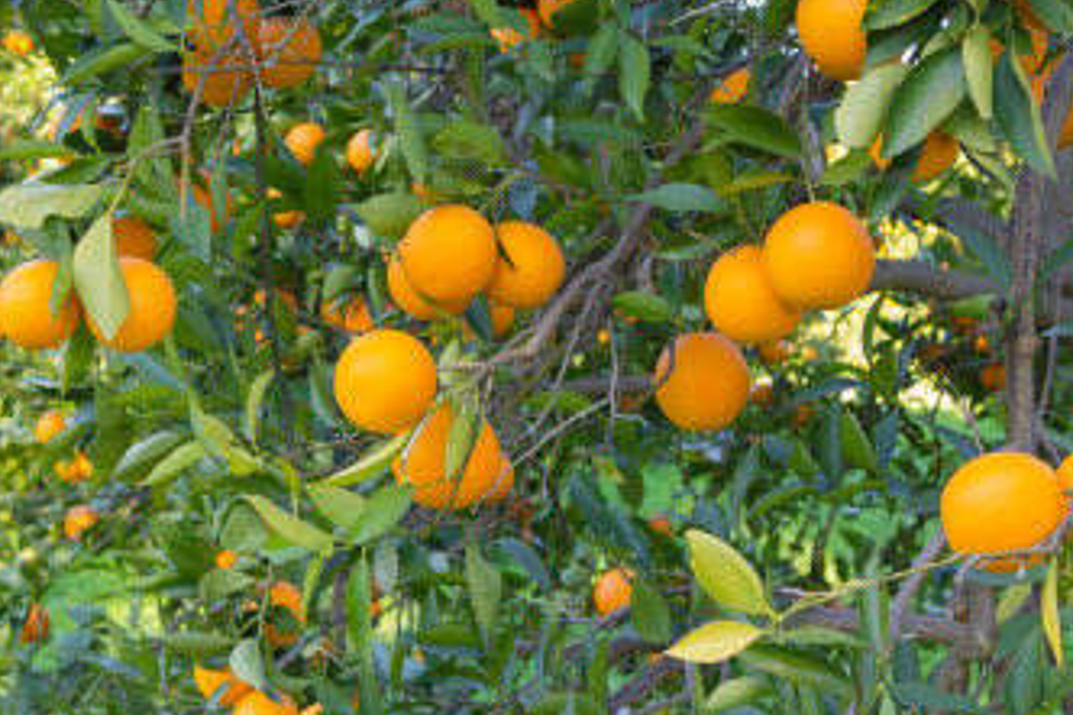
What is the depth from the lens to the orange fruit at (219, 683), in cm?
189.1
